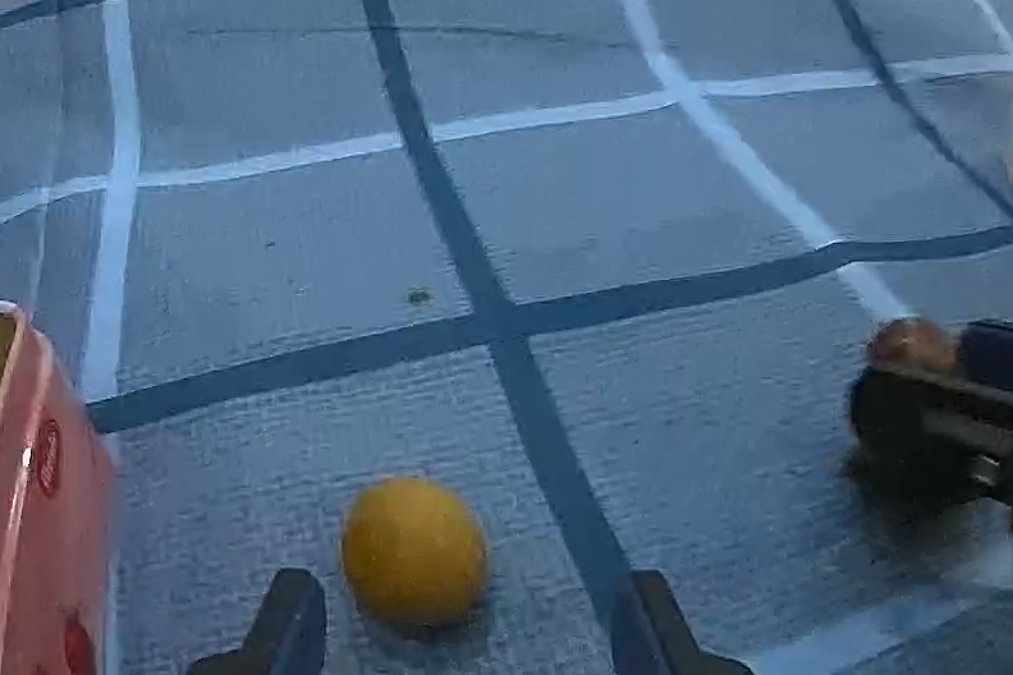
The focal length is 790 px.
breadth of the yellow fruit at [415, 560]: 2.6 cm
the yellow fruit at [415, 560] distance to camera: 13.1 cm
